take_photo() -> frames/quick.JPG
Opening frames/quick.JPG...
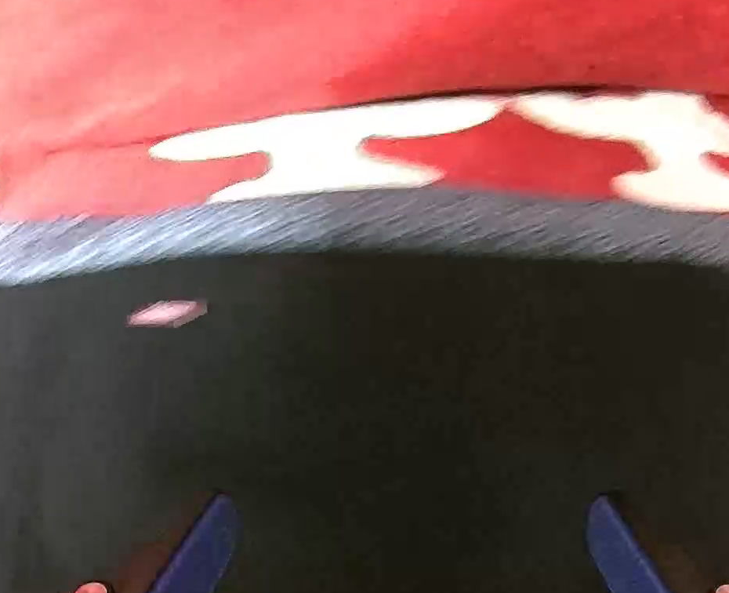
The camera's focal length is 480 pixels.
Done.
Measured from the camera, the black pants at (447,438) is 15.0 cm away.
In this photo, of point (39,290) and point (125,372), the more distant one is point (39,290).
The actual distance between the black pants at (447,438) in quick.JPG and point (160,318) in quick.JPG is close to 11.8 cm.
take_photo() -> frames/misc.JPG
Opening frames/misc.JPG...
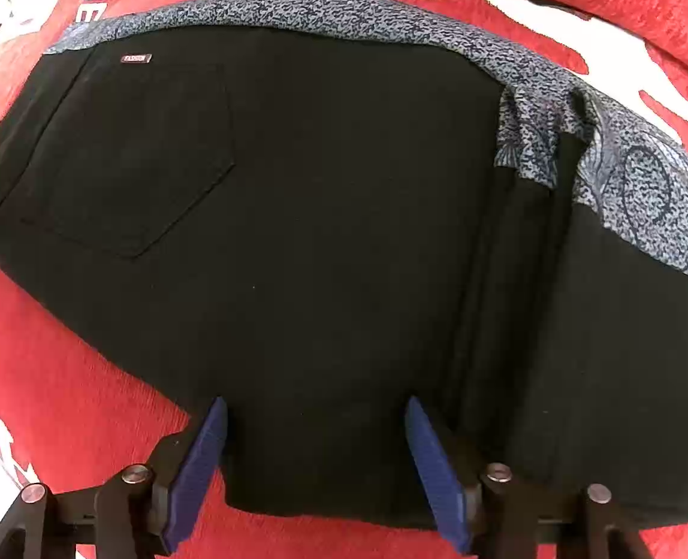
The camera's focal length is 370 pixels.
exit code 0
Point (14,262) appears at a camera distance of 15.3 cm.
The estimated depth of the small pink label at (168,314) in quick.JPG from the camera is 18.1 cm.
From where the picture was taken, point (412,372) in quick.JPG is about 16.1 cm away.
